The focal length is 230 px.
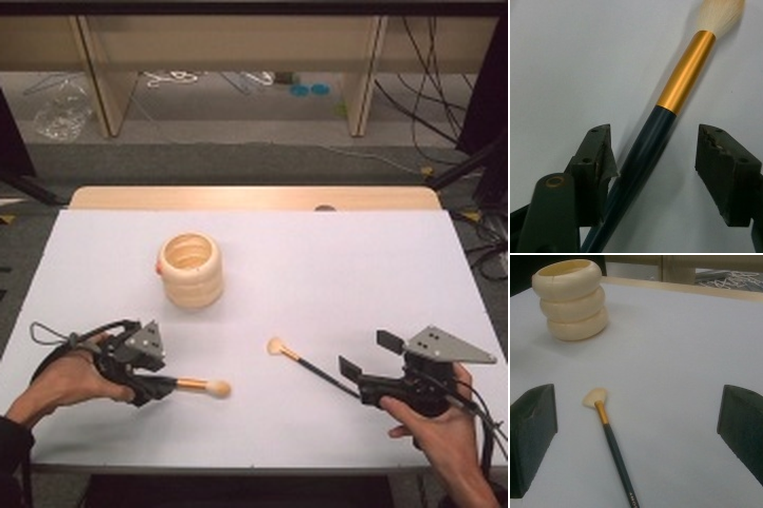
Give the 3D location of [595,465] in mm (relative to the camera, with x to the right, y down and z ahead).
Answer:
(-36, 73, 197)

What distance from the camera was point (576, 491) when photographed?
7.08 inches

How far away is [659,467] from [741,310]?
0.307m

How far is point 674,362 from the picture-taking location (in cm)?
29.7

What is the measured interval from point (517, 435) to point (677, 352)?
0.879 feet

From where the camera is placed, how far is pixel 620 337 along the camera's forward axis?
35.3 centimetres

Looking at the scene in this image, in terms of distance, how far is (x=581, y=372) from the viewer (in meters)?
0.295

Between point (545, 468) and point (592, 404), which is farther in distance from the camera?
point (592, 404)

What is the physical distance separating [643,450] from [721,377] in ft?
0.418

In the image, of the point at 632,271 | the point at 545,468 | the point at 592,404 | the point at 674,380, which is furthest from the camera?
the point at 632,271

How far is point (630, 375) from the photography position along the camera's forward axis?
0.284 m

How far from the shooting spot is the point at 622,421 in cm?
23.1

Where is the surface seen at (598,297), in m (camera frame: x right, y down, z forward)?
(-0.056, -0.125, 0.336)

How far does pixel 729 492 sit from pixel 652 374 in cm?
14.9

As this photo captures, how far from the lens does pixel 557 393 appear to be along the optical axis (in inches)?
10.59

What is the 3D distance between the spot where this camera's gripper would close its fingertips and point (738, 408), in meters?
0.046

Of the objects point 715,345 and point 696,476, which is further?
point 715,345

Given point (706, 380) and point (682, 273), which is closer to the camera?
point (706, 380)

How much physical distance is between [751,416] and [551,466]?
17.5 centimetres

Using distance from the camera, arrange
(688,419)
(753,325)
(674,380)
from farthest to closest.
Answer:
(753,325) → (674,380) → (688,419)

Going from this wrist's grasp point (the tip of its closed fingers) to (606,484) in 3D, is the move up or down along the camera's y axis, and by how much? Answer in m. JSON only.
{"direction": "down", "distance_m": 0.077}

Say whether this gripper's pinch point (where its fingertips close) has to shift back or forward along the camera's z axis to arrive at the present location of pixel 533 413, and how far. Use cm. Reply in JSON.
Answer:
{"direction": "back", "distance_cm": 3.8}

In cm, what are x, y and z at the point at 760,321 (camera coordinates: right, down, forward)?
(18.2, -9.0, 35.4)

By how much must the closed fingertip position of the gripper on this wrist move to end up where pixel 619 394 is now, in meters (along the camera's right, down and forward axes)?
(-0.019, 0.008, 0.147)

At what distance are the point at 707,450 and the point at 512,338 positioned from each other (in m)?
0.357

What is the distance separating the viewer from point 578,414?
9.51 inches

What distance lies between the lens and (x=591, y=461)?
0.200m
